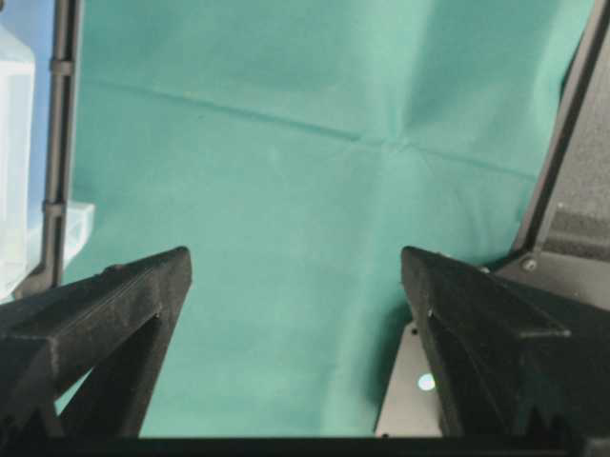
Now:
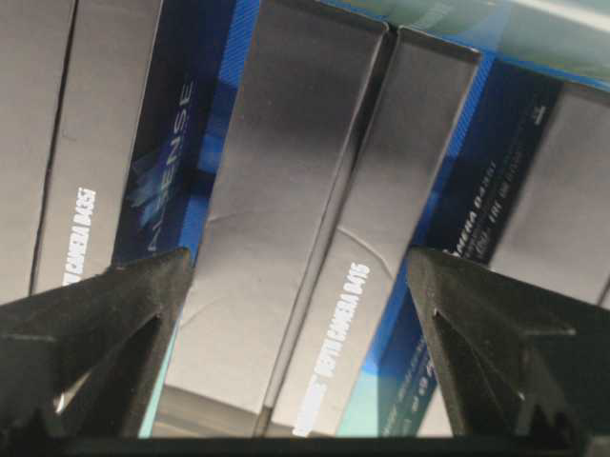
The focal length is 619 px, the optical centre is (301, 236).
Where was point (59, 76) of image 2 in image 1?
out of view
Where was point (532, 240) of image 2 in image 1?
out of view
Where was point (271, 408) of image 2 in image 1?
out of view
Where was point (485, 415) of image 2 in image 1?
on the gripper
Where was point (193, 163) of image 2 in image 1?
out of view
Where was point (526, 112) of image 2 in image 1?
out of view
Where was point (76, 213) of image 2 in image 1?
out of view
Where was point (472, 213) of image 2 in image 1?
out of view
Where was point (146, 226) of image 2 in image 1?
out of view
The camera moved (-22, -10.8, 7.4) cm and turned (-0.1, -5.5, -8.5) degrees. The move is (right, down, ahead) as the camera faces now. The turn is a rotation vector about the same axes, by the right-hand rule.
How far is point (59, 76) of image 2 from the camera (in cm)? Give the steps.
Same point in image 1: out of view, so can't triangulate
Depth by eye ≈ 16.1 cm
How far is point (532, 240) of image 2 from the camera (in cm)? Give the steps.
Same point in image 1: out of view, so can't triangulate
Depth by eye ≈ 16.0 cm
